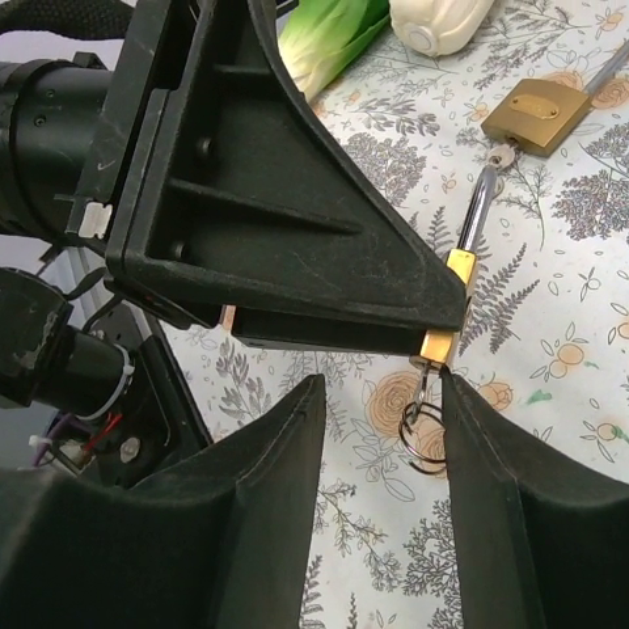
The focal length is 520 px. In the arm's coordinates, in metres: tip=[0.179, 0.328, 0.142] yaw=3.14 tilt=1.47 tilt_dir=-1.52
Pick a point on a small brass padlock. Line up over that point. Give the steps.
Small brass padlock: pixel (540, 110)
Where the gripper would land: (513, 492)
Offset right in the picture ≈ 0.055 m
Offset up in the picture ≈ 0.227 m
Picture right, in the arm's axes = (cos(yaw), sin(yaw)) = (cos(3.14), sin(3.14)) = (-1.000, 0.002)
Picture up, in the arm's axes = (-sin(yaw), cos(yaw)) = (-0.002, -1.000)
Move = offset right · picture right + offset up · picture up = 0.055 · (-1.000, 0.002) + 0.227 · (-0.002, -1.000) = (-0.055, -0.227) m
Goal = tip + move = (0.179, 0.328) + (-0.055, -0.227) = (0.124, 0.101) m
Length of the move = √((-0.055)² + (-0.227)²) = 0.234 m
Lined up already (within 0.02 m)? 0.234 ≥ 0.02, so no
